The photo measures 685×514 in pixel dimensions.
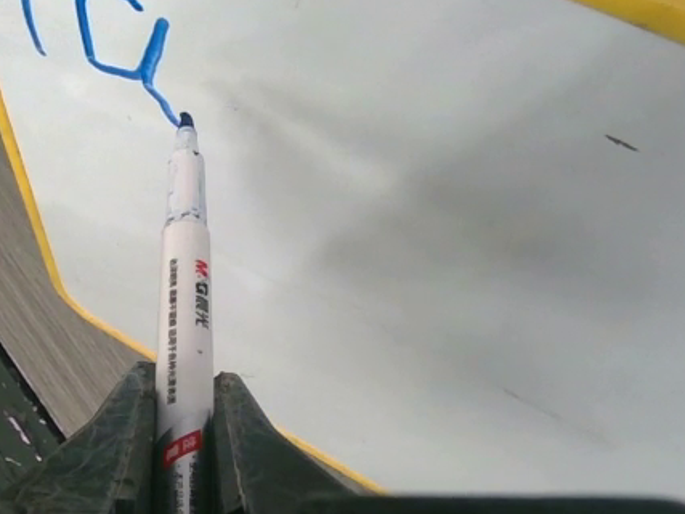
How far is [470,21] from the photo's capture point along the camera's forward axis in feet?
0.429

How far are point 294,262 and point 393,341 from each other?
41mm

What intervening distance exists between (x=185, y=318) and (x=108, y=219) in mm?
153

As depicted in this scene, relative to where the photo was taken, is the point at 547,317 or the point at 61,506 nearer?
the point at 61,506

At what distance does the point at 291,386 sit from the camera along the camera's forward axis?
300 mm

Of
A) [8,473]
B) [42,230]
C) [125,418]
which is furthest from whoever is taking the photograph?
[8,473]

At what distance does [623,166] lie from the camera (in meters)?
0.139

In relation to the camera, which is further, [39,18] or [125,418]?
[39,18]

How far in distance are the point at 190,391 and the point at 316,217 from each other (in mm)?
91

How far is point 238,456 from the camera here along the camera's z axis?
9.2 cm

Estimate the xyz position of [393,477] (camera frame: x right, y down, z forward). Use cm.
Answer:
(2.3, 10.2, 32.5)

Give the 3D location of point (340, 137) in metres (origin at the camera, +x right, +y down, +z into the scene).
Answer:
(-0.001, -0.028, 0.167)

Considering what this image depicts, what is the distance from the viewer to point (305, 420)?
1.062 feet

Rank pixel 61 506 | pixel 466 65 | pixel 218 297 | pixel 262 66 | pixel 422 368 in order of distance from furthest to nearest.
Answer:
pixel 218 297, pixel 422 368, pixel 262 66, pixel 466 65, pixel 61 506

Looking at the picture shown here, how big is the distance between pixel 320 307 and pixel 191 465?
0.131 m

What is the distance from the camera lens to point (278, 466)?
0.089 m

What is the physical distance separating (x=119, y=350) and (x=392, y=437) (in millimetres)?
173

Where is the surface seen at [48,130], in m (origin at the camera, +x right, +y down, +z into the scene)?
(-0.101, -0.044, 0.228)

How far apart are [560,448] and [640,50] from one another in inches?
5.63

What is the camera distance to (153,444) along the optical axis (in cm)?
10.9

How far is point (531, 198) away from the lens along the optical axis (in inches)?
6.12

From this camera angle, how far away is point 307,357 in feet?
0.886

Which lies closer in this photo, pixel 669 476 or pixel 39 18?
pixel 39 18
